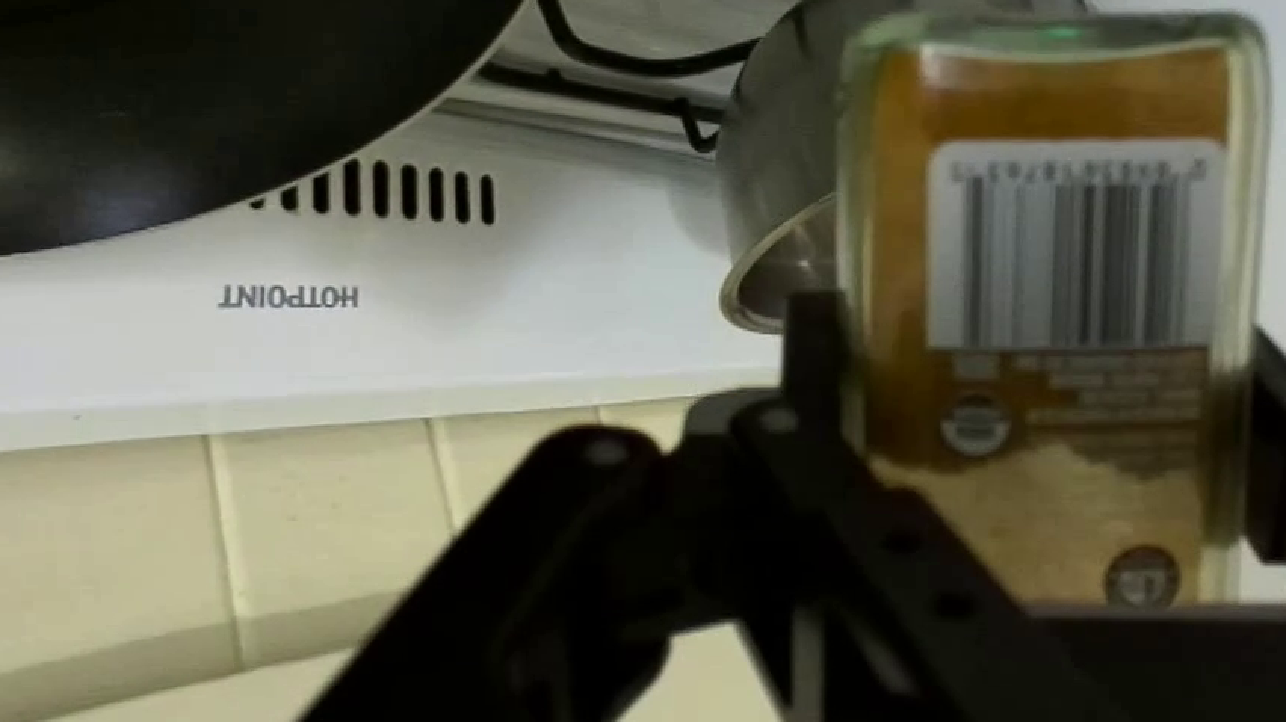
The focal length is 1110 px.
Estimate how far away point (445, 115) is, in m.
0.427
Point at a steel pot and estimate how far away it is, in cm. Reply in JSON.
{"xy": [777, 127], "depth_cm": 34.3}
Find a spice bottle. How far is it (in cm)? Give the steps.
Location: (1054, 142)
Edge pixels: (850, 309), (1251, 311)
Size in the image = √((1251 − 850)² + (311 − 309)²) = 401 px
Physical size ≈ 4.8 cm
Depth = focal length × physical size / size in the image = 1110 × 4.8 / 401 = 13.3 cm
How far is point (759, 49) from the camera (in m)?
0.368
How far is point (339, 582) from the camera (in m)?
0.396
